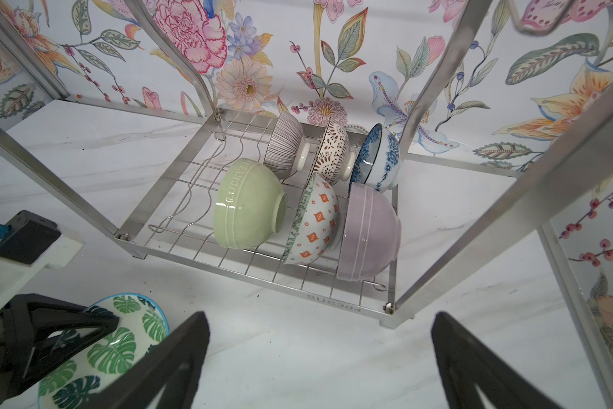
(1) Does the pale green ceramic bowl at <250, 200> lie on the left-hand or right-hand side of the gripper?
Solution: It's left for the pale green ceramic bowl at <250, 200>.
(2) Which side would I find the grey-green patterned bowl at <71, 385> on relative to my fingers, left or right?
Solution: Going by the photo, left.
(3) The grey-green patterned bowl at <71, 385> - up or down from the tool axis in the wrist image?
Solution: Shift down.
(4) What's the approach distance from the fingertips to the grey-green patterned bowl at <71, 385>?
Solution: 6.8 centimetres from the fingertips.
